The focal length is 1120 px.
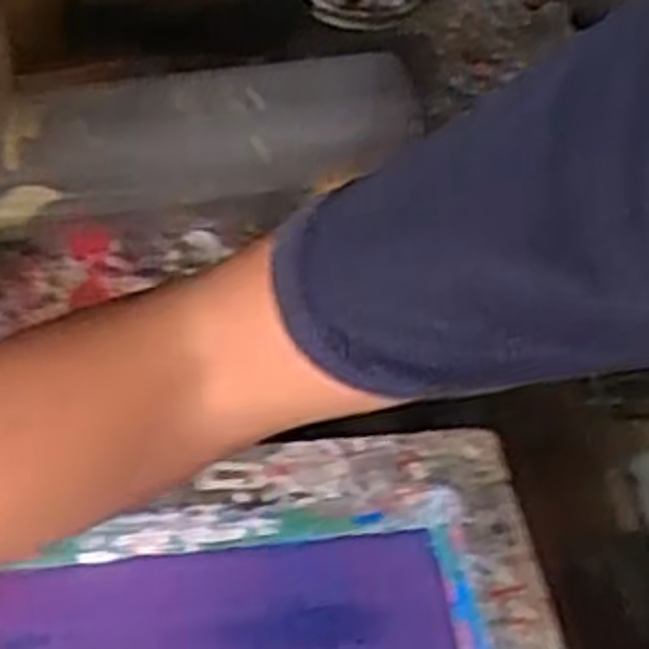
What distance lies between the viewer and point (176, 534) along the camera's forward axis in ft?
1.592

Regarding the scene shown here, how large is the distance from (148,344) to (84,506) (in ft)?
0.203

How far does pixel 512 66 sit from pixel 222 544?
1.286 ft

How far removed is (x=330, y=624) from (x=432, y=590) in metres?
0.048

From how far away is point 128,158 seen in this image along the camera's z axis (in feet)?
1.934

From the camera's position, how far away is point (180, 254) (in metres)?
0.610

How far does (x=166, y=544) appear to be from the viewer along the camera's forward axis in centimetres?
48.9

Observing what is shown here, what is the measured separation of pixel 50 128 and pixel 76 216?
0.159ft

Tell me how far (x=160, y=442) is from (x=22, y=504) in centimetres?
5.0

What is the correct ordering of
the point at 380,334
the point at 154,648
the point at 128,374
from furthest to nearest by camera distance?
the point at 154,648 → the point at 128,374 → the point at 380,334

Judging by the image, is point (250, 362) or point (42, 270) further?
point (42, 270)

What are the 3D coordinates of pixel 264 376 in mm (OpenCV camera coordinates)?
(-20, 17, 377)

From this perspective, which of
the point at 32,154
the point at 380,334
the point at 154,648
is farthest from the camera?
the point at 32,154

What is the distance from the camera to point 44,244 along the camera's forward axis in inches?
23.26

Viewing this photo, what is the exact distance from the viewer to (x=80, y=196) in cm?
58.2

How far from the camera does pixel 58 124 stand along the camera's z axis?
0.570 meters

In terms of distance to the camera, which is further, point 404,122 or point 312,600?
point 404,122

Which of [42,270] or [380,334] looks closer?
[380,334]

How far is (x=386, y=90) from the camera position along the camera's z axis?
60.5cm

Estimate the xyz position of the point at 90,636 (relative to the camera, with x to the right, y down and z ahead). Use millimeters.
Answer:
(-99, 131, 470)

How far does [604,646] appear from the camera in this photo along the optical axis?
0.546m

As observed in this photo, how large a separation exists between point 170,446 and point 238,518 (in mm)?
108

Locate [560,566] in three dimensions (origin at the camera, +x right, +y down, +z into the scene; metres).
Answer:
(0.118, 0.122, 0.575)
